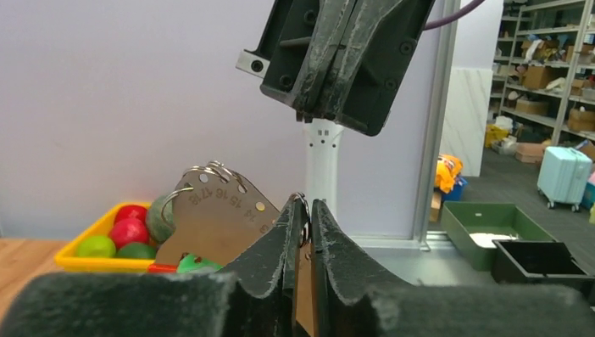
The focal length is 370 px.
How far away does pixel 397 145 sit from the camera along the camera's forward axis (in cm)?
80.8

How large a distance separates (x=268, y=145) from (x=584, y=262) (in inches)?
101.83

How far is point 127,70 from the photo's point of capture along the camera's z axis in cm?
77.8

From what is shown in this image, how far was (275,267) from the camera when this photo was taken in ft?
0.269

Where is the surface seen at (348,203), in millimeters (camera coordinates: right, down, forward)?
(121, 81, 857)

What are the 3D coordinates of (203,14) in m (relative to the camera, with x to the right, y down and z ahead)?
(-0.189, -0.310, 0.740)

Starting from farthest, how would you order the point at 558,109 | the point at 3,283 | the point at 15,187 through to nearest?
the point at 558,109, the point at 15,187, the point at 3,283

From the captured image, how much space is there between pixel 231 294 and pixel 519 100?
6060 mm

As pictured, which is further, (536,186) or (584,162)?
(536,186)

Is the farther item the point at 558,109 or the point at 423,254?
the point at 558,109

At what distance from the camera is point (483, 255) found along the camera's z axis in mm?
722

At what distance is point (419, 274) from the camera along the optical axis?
0.732m

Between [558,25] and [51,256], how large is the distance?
19.502 ft

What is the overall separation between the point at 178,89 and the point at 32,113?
32.8 cm

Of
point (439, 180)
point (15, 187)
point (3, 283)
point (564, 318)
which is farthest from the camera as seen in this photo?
point (439, 180)

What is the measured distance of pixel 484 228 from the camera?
908 millimetres

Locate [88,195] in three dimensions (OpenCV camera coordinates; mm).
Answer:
(-490, 64, 870)

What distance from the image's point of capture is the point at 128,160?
84.3cm

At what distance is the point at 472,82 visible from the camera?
146.26 inches

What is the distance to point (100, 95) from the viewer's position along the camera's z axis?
79.7 centimetres

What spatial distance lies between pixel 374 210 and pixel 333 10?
0.766 metres

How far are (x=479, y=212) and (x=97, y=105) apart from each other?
36.63 inches
